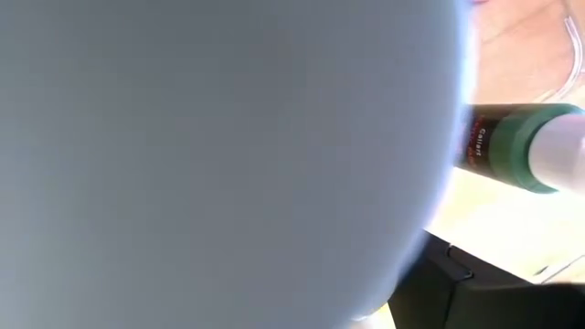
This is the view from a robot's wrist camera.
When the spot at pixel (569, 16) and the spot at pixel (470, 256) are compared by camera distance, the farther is the spot at pixel (569, 16).
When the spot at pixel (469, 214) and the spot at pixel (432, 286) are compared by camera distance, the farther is the spot at pixel (469, 214).
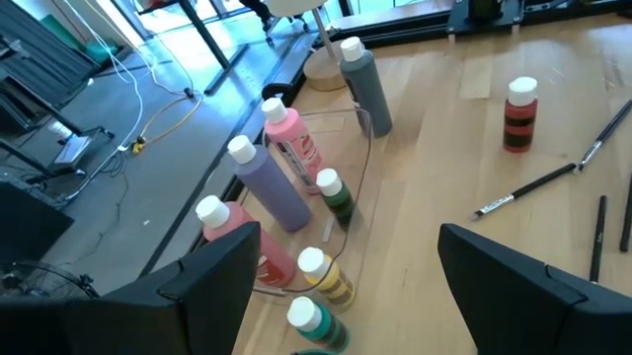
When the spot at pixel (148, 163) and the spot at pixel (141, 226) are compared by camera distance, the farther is the spot at pixel (148, 163).
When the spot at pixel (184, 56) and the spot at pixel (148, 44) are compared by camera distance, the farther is the spot at pixel (148, 44).
